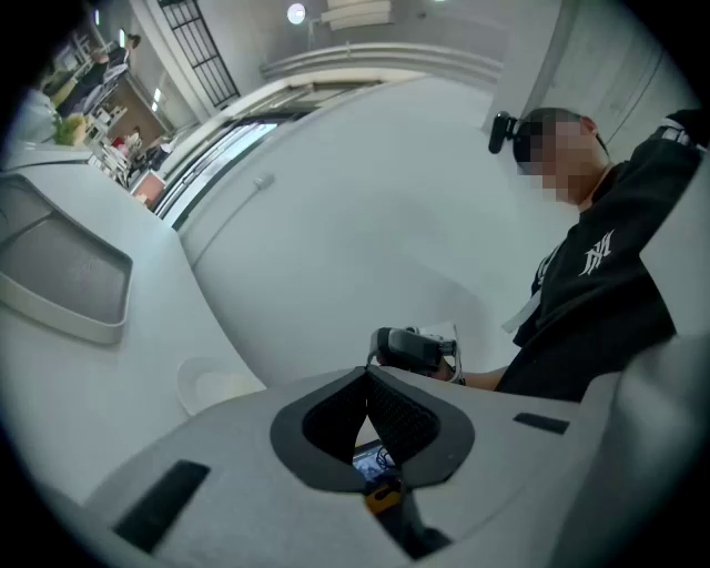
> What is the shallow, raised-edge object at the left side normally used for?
Holding or carrying items
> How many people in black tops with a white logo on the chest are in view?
There is one person like that.
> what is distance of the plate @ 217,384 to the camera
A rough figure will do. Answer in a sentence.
It's 20 centimeters away.
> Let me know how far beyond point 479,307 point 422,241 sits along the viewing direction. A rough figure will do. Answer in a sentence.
Depth difference is 9 centimeters.
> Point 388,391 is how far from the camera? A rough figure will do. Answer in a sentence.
I'd say 8 centimeters.
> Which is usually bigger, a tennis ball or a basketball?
A basketball is usually bigger than a tennis ball.
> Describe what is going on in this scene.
A wide-angle view over a gripper shows a white surface with a grey tray and a pale dish on the left. On the right is a person in a dark top with a device worn on the head. A busy room with shelves and other people can be seen in the upper left background.
